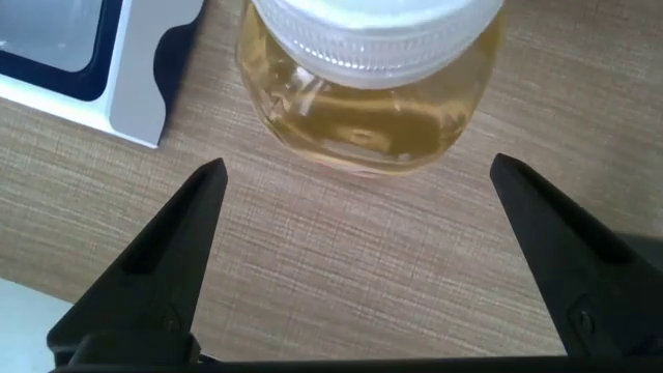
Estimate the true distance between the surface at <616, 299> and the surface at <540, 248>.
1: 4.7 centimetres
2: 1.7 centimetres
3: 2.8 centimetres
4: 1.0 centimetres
3
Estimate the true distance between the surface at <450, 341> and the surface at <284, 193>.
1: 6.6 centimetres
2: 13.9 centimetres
2
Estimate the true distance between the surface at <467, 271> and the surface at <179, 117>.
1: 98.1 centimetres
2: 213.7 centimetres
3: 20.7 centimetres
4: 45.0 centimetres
3
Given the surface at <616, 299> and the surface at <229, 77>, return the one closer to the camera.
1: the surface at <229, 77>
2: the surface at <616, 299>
2
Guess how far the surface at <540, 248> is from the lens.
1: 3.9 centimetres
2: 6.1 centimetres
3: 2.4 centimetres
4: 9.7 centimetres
4
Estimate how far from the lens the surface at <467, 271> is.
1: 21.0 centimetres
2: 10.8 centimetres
1
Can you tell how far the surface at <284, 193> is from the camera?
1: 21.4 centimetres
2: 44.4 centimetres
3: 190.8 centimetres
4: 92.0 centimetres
1
